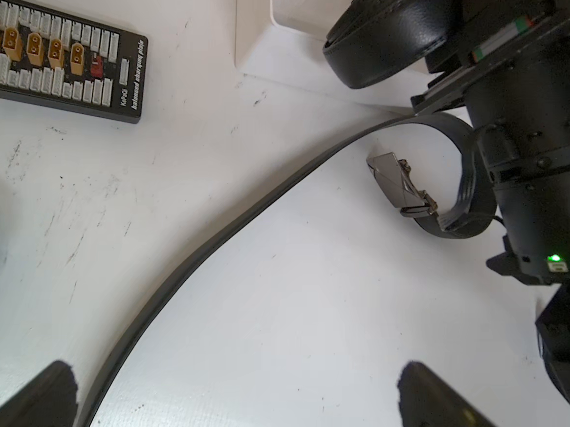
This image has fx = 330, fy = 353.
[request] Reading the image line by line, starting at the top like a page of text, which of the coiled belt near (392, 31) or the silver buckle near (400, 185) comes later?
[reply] the silver buckle
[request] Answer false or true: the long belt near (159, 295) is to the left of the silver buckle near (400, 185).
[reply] true
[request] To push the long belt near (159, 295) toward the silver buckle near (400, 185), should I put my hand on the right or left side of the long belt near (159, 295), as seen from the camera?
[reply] left
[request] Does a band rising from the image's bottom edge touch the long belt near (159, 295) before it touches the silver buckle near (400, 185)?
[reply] yes
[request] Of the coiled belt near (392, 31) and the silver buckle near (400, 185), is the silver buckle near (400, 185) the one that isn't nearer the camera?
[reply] yes
